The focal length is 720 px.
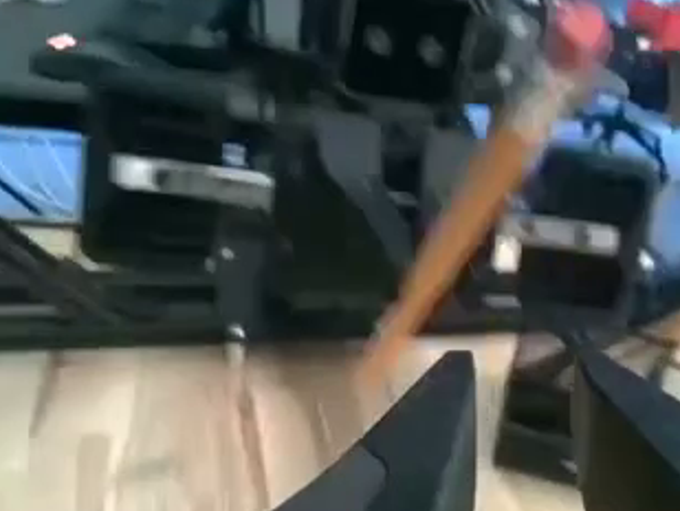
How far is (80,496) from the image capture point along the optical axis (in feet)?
1.36

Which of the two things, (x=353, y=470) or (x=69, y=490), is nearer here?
(x=353, y=470)

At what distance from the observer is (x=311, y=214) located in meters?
0.23

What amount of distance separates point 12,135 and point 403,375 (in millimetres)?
501

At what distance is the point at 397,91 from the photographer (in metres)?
0.23

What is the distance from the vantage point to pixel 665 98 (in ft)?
9.62

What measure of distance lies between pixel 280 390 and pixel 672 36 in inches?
83.97

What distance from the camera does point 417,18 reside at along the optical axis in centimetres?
22.8

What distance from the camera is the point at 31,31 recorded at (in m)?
0.86

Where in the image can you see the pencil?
(474, 208)

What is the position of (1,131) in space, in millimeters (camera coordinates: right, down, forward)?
(-332, -125, 782)

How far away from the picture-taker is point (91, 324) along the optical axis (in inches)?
20.22

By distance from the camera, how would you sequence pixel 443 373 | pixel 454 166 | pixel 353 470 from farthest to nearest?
pixel 454 166 > pixel 443 373 > pixel 353 470

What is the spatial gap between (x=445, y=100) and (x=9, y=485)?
32.8 cm

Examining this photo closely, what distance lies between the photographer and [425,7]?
0.748 ft

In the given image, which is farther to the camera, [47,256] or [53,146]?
[53,146]

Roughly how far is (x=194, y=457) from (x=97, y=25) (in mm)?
603

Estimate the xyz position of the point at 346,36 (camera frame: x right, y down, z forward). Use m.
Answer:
(0.003, -0.069, 0.229)
